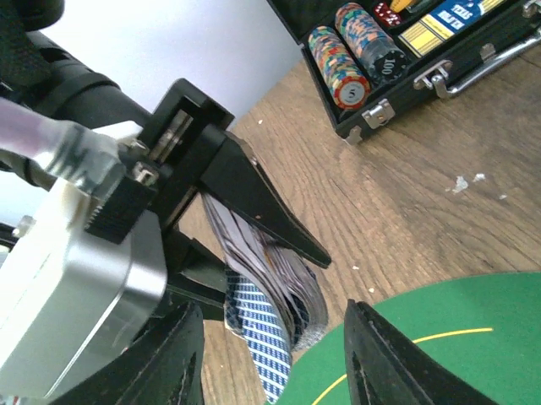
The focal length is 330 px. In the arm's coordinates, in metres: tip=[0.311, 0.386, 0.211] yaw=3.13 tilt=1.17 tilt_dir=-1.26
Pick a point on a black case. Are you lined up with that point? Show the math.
Black case: at (505, 31)
Where the gripper would land if lowered straight down: (447, 389)
Error right in the image: about 0.130 m
Error up in the image: about 0.259 m
Image right, in the arm's axes = (cos(yaw), sin(yaw)) = (cos(3.13), sin(3.13)) = (-1.000, 0.012)
Image up, in the arm's axes = (-sin(yaw), cos(yaw)) = (-0.012, -1.000)
Move = error right * image right + error up * image up = 0.130 * (-1.000, 0.012) + 0.259 * (-0.012, -1.000) = (-0.133, -0.257) m
Target = tip + move = (0.311, 0.386) + (-0.133, -0.257) = (0.178, 0.129) m
Distance to move = sqrt((-0.133)^2 + (-0.257)^2) = 0.289 m
Lined up (within 0.02 m)? 0.289 >= 0.02, so no
